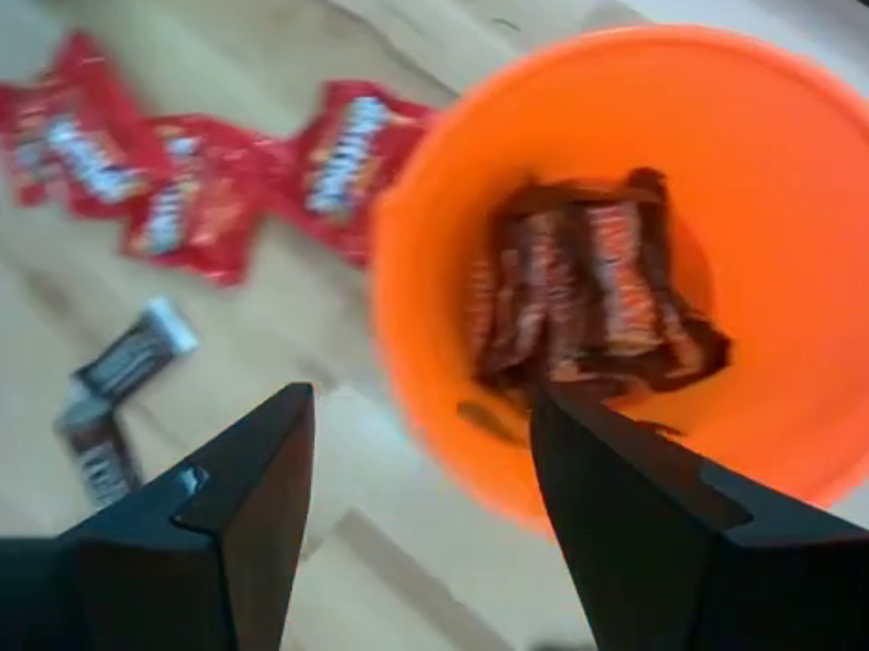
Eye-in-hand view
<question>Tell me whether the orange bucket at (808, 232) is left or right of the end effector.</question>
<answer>Right.</answer>
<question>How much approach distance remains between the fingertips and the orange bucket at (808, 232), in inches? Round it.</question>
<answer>3 in.</answer>
